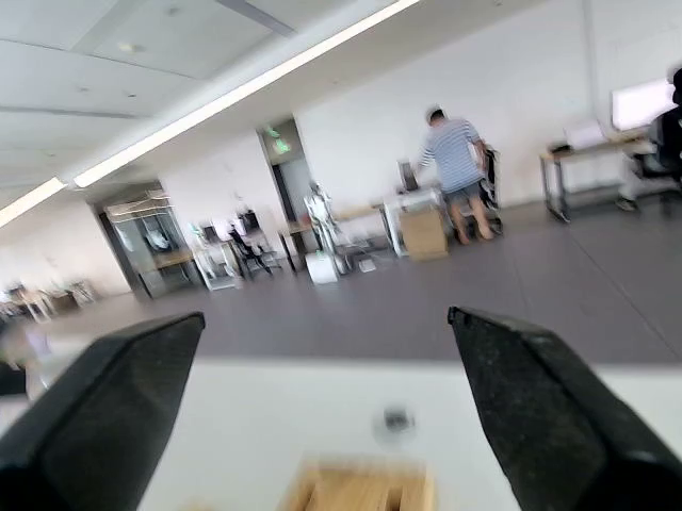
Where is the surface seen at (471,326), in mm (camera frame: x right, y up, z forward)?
(38, -12, 90)

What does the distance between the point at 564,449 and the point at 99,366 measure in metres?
0.09

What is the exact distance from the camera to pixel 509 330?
0.07 metres

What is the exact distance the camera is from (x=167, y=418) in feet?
0.26

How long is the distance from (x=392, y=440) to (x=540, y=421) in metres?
0.36

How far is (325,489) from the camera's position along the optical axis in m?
0.30

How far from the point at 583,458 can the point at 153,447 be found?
3.27 inches

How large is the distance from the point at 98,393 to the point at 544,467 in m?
0.08

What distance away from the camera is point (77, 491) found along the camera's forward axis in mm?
52

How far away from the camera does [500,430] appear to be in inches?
2.95

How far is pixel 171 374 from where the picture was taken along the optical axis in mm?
80

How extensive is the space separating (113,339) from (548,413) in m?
0.09

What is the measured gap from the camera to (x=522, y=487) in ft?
0.22

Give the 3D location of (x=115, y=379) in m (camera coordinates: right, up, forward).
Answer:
(-0.042, -0.018, 0.062)

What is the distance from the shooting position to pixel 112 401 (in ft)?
0.20

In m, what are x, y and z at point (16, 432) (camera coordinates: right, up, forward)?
(-0.050, -0.023, 0.050)

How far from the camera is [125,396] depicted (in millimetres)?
64
